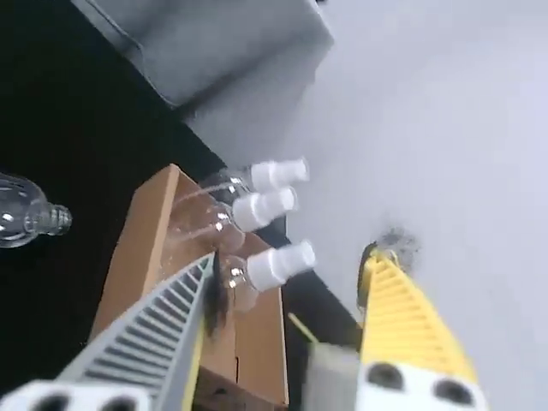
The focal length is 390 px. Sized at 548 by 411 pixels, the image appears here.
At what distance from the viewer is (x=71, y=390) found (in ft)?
0.228

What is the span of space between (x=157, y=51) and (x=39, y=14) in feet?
0.716

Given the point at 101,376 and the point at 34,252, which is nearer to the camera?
the point at 101,376

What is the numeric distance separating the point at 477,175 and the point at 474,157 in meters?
0.032

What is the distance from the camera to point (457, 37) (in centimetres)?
67.2

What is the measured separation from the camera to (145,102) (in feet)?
1.447

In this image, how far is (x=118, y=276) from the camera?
0.893 feet

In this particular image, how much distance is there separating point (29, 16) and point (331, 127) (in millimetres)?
551

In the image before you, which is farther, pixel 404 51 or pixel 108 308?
pixel 404 51

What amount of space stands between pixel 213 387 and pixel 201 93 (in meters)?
0.467

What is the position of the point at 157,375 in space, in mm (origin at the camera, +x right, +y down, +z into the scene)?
(-23, 37, 81)

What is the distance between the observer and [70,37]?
0.385 m

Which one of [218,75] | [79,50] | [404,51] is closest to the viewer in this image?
[79,50]

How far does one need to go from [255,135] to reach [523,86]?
441mm

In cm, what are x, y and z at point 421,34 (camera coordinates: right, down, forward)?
(27.8, -29.5, 69.5)

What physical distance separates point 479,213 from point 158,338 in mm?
684

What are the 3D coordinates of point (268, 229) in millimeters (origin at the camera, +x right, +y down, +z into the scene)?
(4, 42, 550)

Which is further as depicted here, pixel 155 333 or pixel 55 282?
pixel 55 282

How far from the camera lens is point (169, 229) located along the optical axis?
0.312m

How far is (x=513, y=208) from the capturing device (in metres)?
0.631

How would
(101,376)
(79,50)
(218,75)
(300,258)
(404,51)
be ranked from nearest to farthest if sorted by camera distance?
(101,376) < (300,258) < (79,50) < (218,75) < (404,51)

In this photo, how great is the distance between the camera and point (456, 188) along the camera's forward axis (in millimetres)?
673

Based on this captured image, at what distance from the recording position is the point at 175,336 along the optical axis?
3.66 inches
